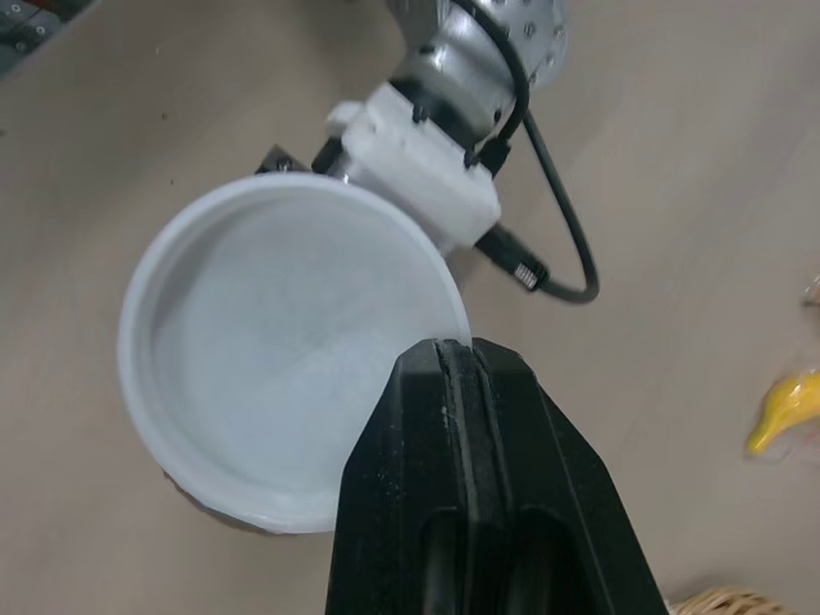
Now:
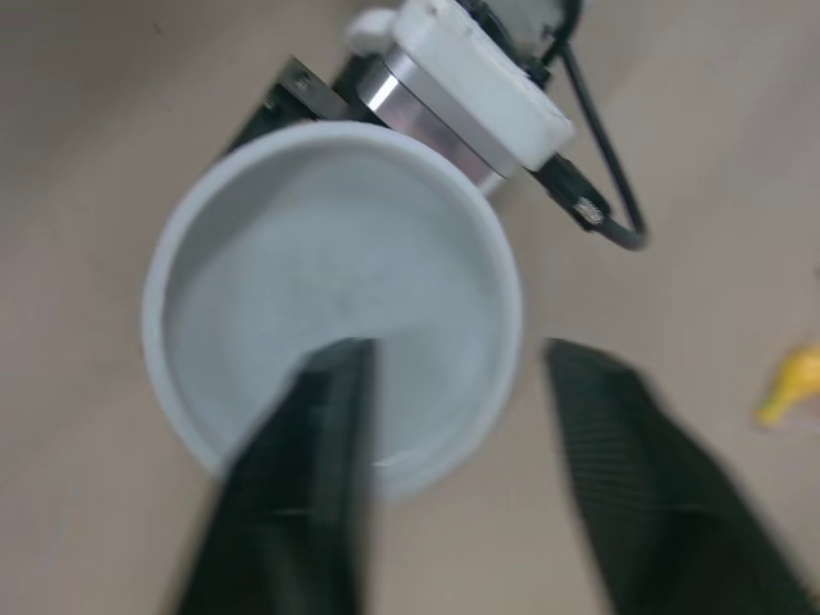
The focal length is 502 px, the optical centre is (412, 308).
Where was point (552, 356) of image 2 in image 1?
on the gripper
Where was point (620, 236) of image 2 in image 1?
[562, 294]
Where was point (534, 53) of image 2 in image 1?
[490, 132]
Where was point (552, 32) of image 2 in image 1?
[503, 115]
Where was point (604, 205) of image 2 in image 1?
[541, 269]
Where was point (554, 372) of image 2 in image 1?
on the gripper
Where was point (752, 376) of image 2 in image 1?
[740, 406]
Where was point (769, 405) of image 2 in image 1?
[760, 435]
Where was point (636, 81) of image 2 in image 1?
[603, 137]
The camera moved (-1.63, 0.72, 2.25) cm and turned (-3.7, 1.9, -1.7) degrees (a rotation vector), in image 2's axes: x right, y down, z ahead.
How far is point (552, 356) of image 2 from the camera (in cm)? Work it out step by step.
Match in image 1: it moves with the camera, so can't triangulate
Estimated depth ≈ 9.2 cm
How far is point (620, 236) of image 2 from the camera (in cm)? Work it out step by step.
Match in image 1: (562, 294)
Lens distortion: small
With the camera's turn undone = (562, 294) rotated by (3.7, -1.9, 1.7) degrees = (545, 266)
Disparity in x = 545 − 620 = -75 px
Pixels from centre = 545 − 412 = 133 px
Depth = (focal length × move right − pixels from centre × move ahead) ÷ disparity = (502 × (-1.63) − 133 × 2.25) ÷ (-75) = (-818.26 − 299.25) ÷ (-75) = -1117.51 ÷ (-75) = 14.9 cm
